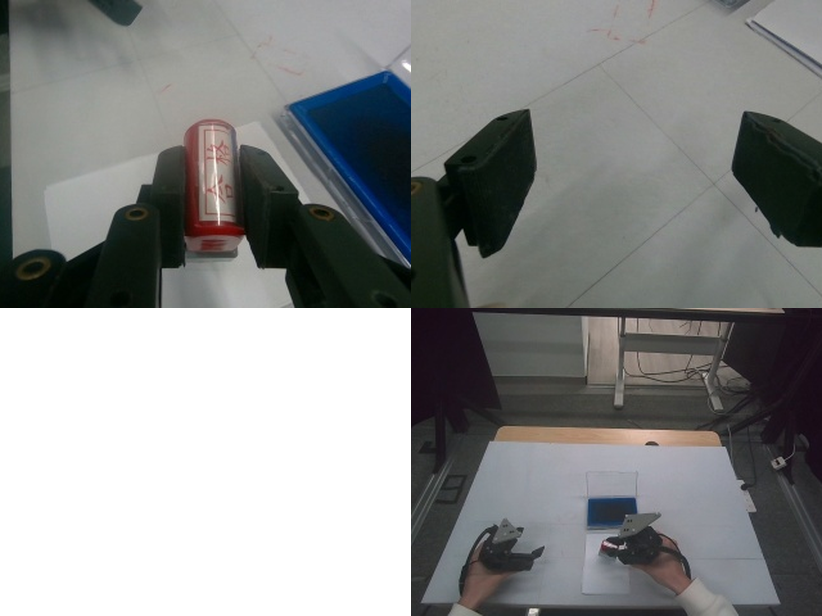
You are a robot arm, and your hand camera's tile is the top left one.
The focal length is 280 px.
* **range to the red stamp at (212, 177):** 91mm.
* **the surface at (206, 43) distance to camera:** 246mm.
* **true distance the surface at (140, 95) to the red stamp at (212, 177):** 143mm.
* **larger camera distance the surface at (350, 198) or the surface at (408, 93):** The surface at (408, 93).
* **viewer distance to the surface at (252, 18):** 265mm.
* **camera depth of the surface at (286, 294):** 144mm.
